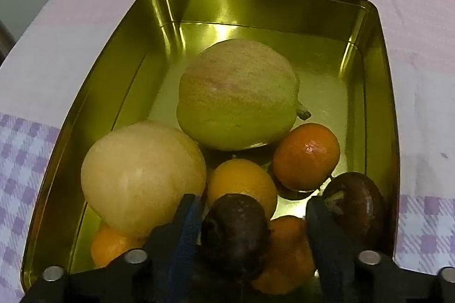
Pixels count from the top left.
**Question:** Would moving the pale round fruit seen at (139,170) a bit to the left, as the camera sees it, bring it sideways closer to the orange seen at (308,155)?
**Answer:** no

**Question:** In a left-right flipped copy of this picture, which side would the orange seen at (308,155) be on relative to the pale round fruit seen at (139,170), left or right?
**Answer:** left

